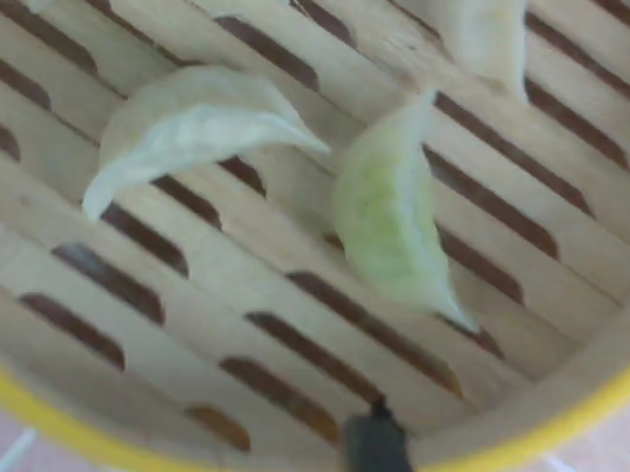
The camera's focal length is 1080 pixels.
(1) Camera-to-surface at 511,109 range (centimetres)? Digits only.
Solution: 27.9
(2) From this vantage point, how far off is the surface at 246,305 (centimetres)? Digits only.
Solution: 27.3
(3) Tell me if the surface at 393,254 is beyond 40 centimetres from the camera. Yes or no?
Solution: No
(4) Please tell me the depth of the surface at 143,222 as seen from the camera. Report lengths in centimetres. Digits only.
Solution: 27.0
